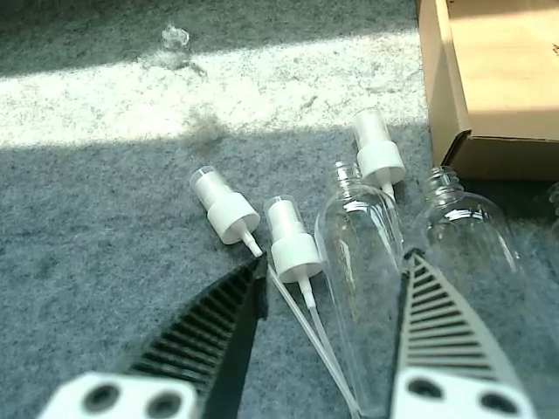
Which sits further from the lens, the spot at (479, 271) or the spot at (418, 269)?
(A) the spot at (479, 271) (B) the spot at (418, 269)
A
Estimate depth: the spot at (237, 231).
(A) 29 centimetres (B) 20 centimetres
B
In the actual world, the spot at (237, 231) is how far from the spot at (418, 269)?
(A) 3 centimetres (B) 17 centimetres (C) 5 centimetres (D) 10 centimetres
D
